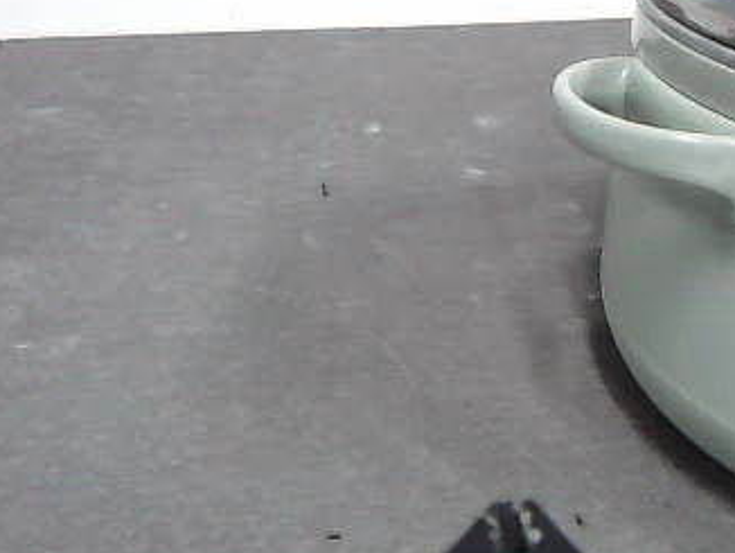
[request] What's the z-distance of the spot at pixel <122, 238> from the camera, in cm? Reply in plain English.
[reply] In camera coordinates, the spot at pixel <122, 238> has a depth of 48.2 cm.
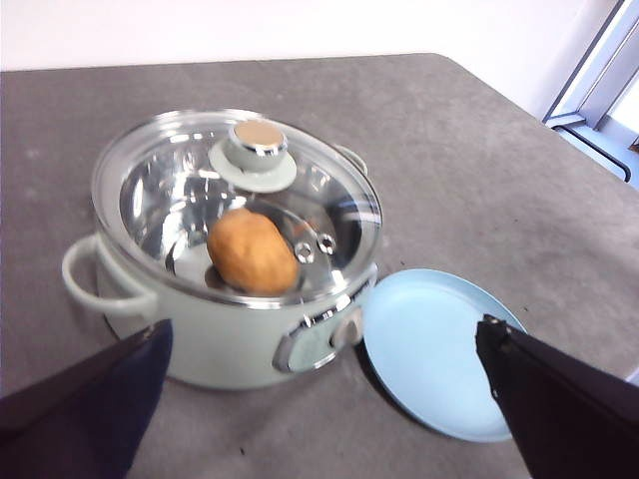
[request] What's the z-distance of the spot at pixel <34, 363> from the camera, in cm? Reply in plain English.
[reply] In camera coordinates, the spot at pixel <34, 363> has a depth of 37.9 cm.
